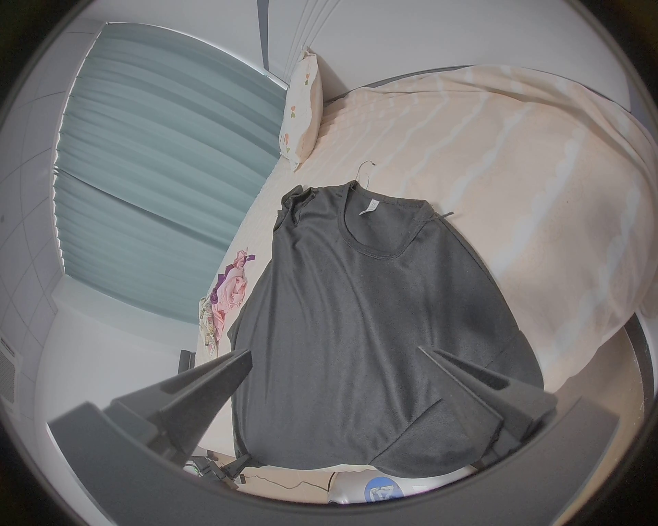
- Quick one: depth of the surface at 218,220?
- 157.0 centimetres
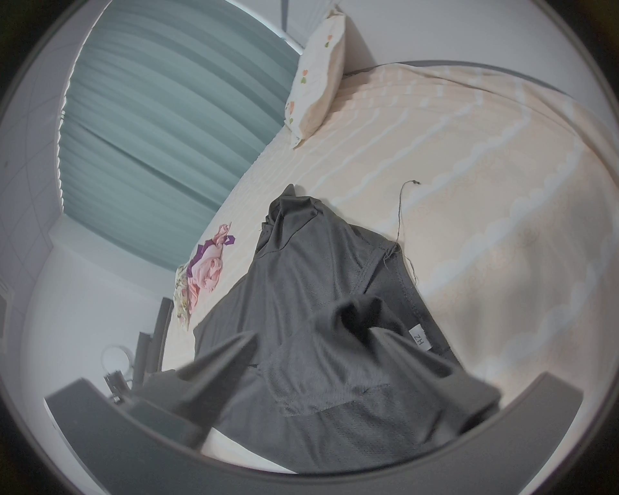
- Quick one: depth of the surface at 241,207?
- 66.0 centimetres
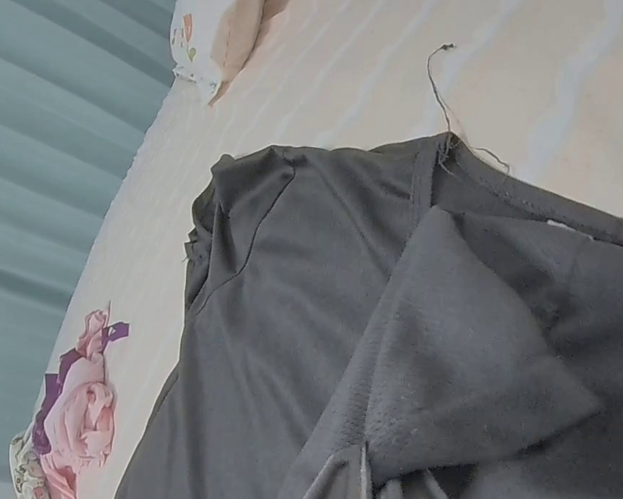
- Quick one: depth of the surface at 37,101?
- 121.3 centimetres
